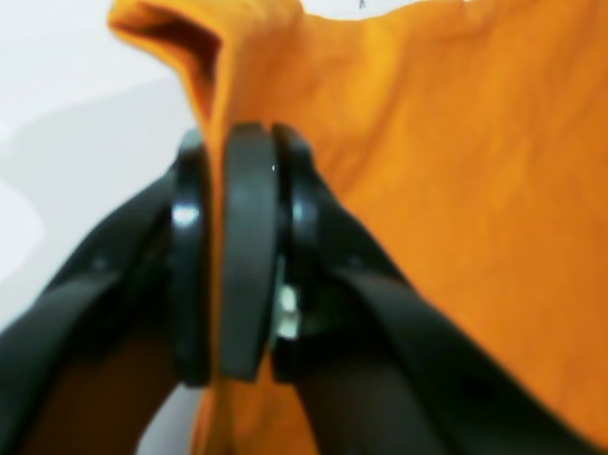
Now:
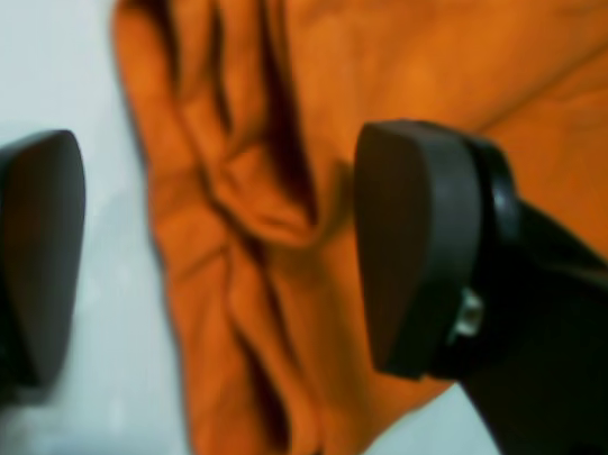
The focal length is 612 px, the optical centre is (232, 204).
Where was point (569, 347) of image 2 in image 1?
on the gripper
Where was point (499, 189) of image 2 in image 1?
on the gripper
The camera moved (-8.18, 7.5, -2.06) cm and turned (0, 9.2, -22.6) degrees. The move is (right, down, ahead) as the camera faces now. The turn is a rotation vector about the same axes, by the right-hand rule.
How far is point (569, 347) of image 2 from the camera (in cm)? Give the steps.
Match in image 1: it moves with the camera, so can't triangulate
Depth ≈ 7.1 cm
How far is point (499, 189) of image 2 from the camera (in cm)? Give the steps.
Match in image 1: it moves with the camera, so can't triangulate
Depth ≈ 8.0 cm
